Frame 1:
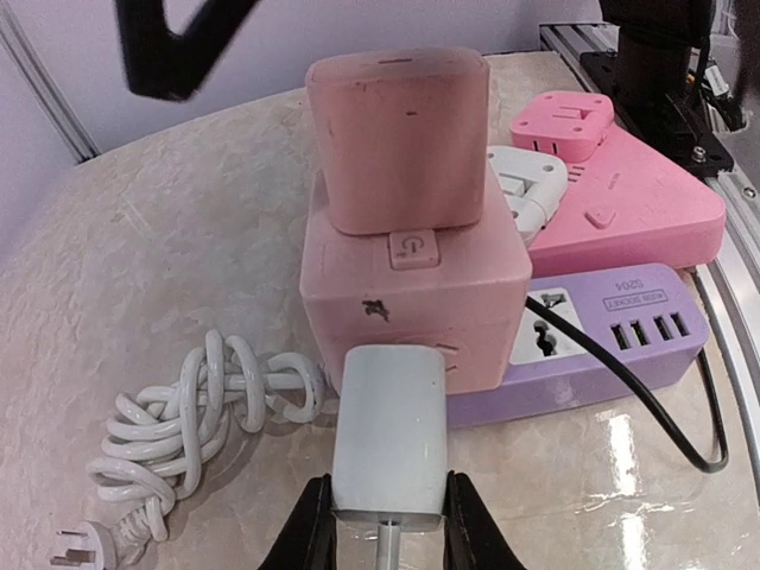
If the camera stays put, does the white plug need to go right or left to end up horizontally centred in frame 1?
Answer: Left
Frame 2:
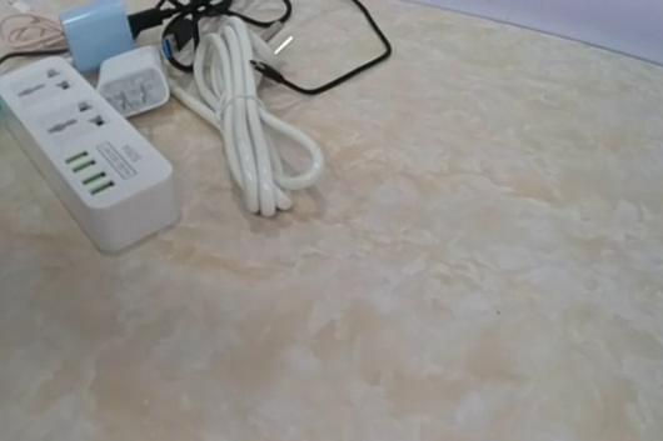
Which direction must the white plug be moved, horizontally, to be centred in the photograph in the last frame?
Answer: Right
